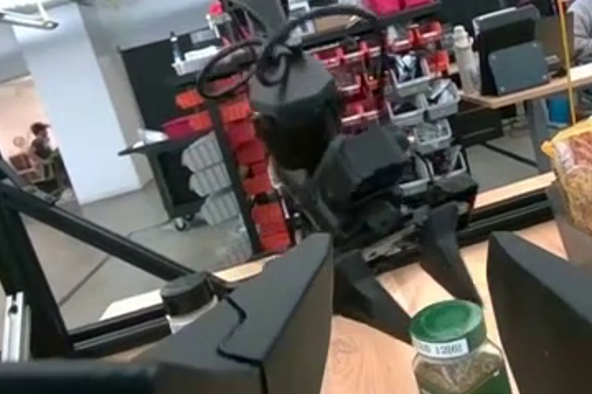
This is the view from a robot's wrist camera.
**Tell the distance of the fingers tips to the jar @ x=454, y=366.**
22.2 cm

